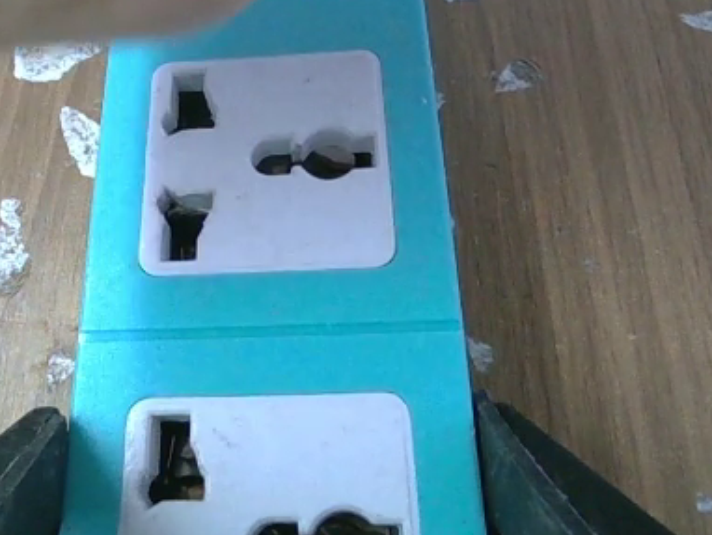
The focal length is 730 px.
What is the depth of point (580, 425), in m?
0.111
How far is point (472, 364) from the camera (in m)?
0.116
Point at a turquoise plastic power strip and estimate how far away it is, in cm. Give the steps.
Pixel: (383, 327)
Endpoints: (94, 212), (448, 212)
Size in the image = 448 - 94 = 354 px
Actual size ≈ 4.7 cm
Depth = focal length × actual size / size in the image = 730 × 4.7 / 354 = 9.7 cm
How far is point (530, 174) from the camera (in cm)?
12.9
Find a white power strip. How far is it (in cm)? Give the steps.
Pixel: (287, 457)
Endpoints: (122, 518), (416, 518)
Size in the image = 416 - 122 = 294 px
Actual size ≈ 3.3 cm
Depth = focal length × actual size / size in the image = 730 × 3.3 / 294 = 8.2 cm
